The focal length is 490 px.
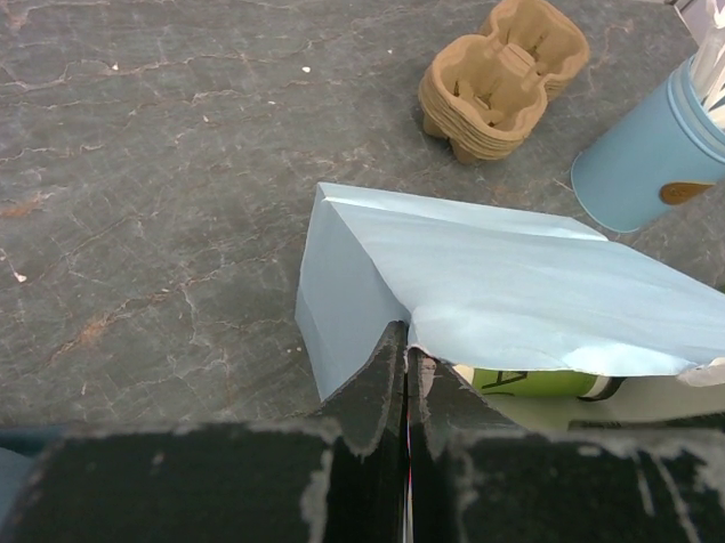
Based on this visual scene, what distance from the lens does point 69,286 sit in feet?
1.144

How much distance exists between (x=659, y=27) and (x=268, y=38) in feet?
1.955

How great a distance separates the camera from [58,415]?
12.56 inches

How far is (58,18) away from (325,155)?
235 millimetres

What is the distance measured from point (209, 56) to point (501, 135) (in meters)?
0.266

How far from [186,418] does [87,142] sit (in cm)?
22.0

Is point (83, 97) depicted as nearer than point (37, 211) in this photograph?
No

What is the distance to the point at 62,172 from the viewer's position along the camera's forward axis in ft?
1.233

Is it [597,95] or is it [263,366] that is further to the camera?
[597,95]

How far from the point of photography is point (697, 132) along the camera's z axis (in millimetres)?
383

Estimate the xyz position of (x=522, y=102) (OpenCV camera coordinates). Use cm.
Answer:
(15.3, -16.3, 45.8)

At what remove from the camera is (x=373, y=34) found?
1.692ft

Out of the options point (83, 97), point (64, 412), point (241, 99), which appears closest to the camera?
point (64, 412)

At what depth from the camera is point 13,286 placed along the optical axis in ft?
1.115

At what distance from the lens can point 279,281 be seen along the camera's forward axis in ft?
1.273

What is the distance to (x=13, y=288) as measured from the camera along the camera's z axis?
1.114 ft

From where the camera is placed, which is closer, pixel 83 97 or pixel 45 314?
pixel 45 314

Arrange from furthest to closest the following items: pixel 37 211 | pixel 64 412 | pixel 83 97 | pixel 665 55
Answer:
pixel 665 55, pixel 83 97, pixel 37 211, pixel 64 412

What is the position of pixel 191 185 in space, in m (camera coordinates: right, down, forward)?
(-0.132, -0.067, 0.399)

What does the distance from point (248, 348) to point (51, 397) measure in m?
0.119

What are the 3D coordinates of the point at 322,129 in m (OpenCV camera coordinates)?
(-0.035, -0.129, 0.453)

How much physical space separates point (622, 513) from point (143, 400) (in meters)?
0.350

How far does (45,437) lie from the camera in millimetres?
303
